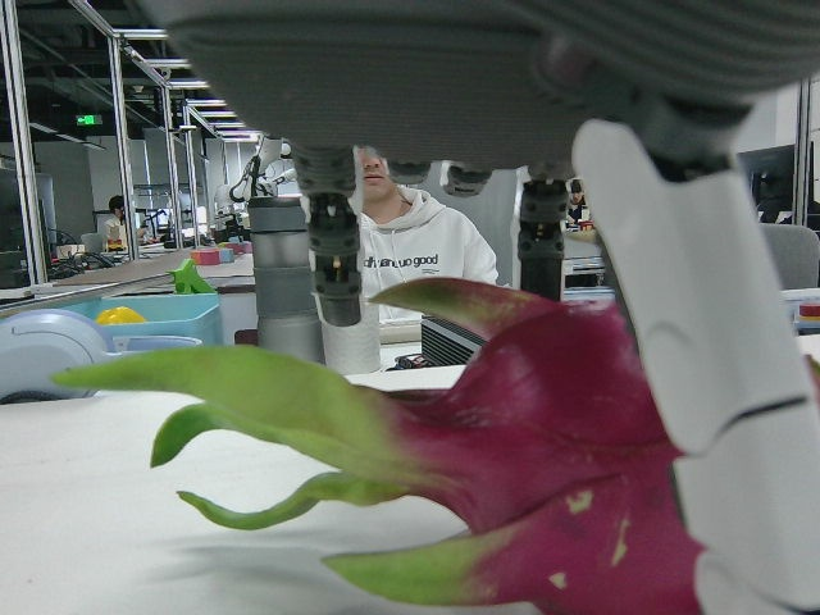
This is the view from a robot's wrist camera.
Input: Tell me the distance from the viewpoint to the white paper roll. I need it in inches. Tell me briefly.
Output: Around 30.1 inches.
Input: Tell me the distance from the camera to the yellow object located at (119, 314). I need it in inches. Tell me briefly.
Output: Close to 29.2 inches.
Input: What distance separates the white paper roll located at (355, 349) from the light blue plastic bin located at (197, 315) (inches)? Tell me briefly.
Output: Estimated: 9.4 inches.
